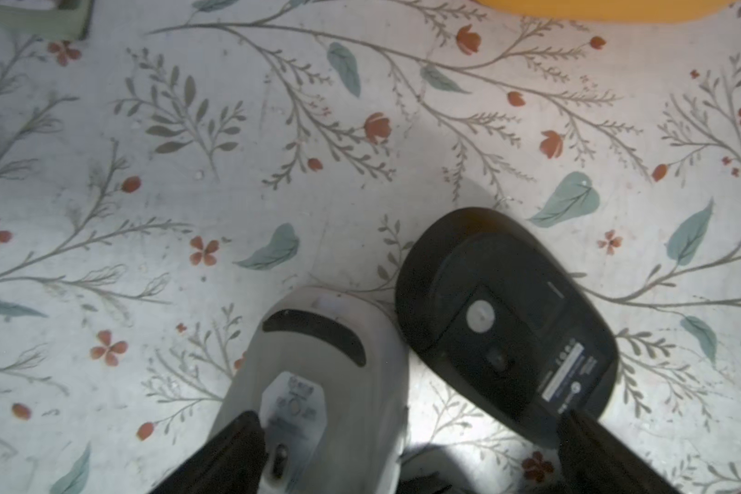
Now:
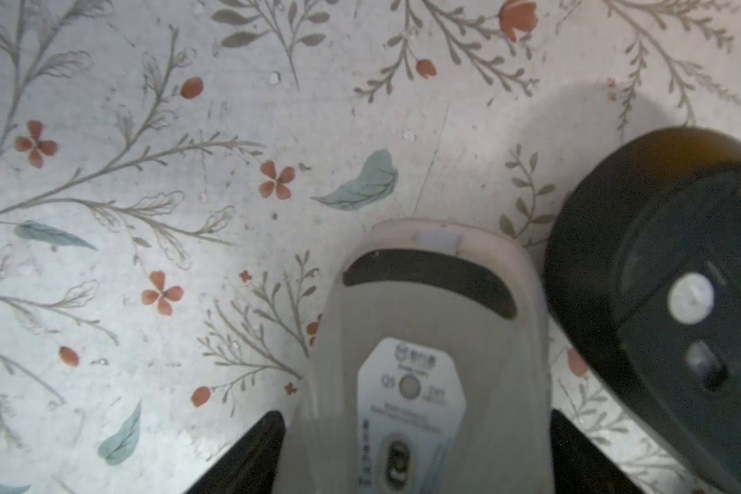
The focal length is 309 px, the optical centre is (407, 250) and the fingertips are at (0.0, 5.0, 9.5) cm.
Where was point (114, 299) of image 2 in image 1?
[65, 357]
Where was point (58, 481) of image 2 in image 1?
out of view
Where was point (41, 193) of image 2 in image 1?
out of view
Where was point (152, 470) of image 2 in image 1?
out of view
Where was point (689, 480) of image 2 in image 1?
[529, 445]
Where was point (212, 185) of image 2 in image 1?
[150, 258]
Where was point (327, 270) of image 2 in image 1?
[248, 317]
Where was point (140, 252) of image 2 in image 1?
[88, 315]
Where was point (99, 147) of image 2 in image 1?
[51, 233]
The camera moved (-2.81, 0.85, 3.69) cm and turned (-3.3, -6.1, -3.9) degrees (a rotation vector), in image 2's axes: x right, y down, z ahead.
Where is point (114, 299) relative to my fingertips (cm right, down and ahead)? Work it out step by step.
Same point in image 1: (65, 357)
Lens distortion: small, but non-square pixels can throw off triangulation
Depth by eye ≈ 10.6 cm
Right of the camera = (x - centre x) * depth / focal length = (114 - 407) * 10.6 / 309 = -10.1 cm
Down from the camera = (y - centre y) * depth / focal length = (299 - 250) * 10.6 / 309 = 1.7 cm
Offset = (right, down, depth) - fingertips = (-10.1, 1.7, 10.6) - (0.0, 5.0, 9.5) = (-10.1, -3.3, 1.1) cm
Would the fingertips close on that exact spot? no
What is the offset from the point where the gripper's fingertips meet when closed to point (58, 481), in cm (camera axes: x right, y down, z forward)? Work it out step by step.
Same point in image 1: out of view, so can't triangulate
Depth by eye ≈ 11.4 cm
Right of the camera ≈ -12.9 cm
Down from the camera ≈ 8.0 cm
Offset = (right, down, depth) - fingertips = (-12.9, 8.0, 11.4) - (0.0, 5.0, 9.5) = (-12.9, 3.0, 1.9) cm
Would the fingertips close on that exact spot? no
